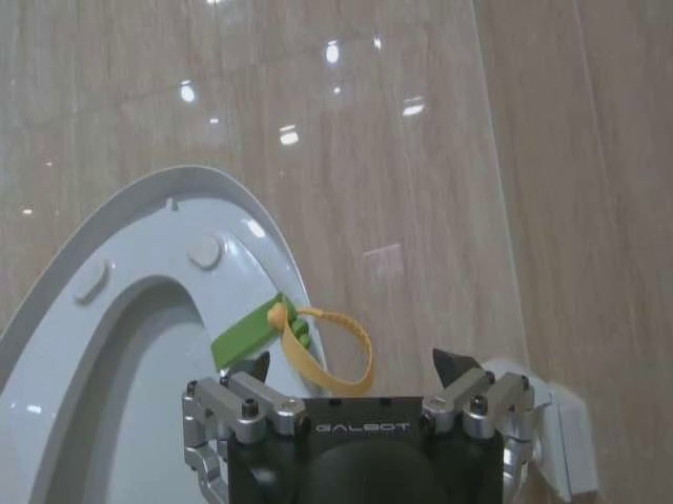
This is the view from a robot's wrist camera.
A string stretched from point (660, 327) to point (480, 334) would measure 25.3 cm.
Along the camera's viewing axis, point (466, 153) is 59.6 cm out.
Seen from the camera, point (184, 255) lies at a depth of 35.5 cm.
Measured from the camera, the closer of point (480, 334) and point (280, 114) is point (480, 334).
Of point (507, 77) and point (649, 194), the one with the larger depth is point (507, 77).
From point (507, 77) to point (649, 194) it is 31.4 cm.
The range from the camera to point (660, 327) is 32.2 cm.
